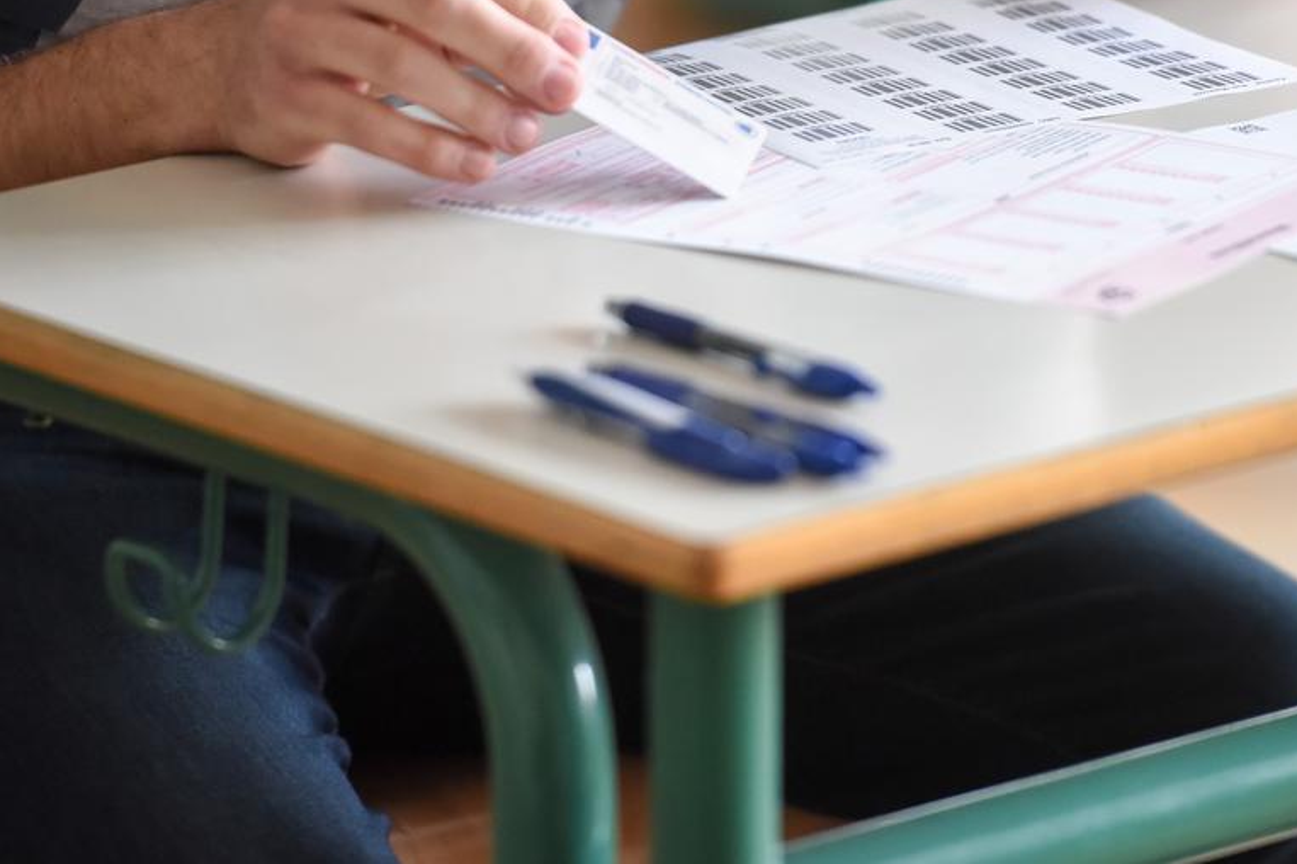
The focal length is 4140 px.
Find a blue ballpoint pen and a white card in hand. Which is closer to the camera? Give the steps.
Blue ballpoint pen: at (757, 422), depth ≈ 120.4 cm
White card in hand: at (667, 116), depth ≈ 143.6 cm
Comparison: 120.4 < 143.6
Closer to the camera: blue ballpoint pen
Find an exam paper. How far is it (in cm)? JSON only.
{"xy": [962, 211], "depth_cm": 139.7}
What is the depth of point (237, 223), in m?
1.41
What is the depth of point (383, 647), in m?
1.67
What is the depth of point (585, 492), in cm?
117.1
